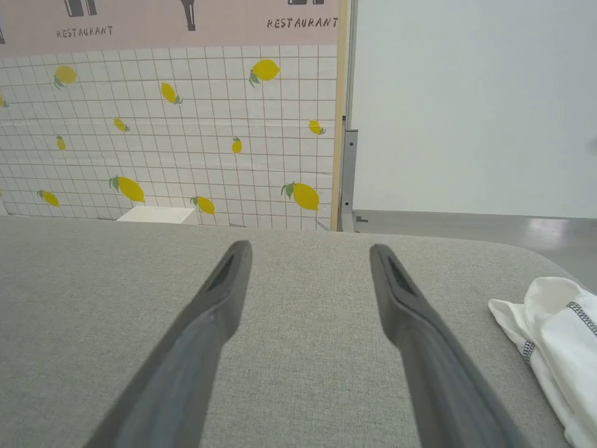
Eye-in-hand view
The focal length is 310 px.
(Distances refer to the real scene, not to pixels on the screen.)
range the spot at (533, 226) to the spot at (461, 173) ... 403 mm.
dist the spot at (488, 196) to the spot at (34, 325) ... 1210 mm.
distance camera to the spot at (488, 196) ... 1056 mm.
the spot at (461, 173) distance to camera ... 1030 mm.
